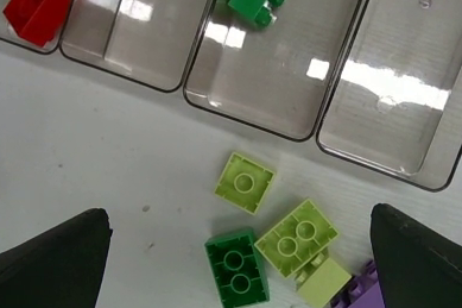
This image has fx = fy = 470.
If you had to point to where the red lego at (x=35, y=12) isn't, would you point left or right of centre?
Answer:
right
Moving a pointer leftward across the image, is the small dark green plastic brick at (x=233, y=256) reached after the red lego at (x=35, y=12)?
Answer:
no
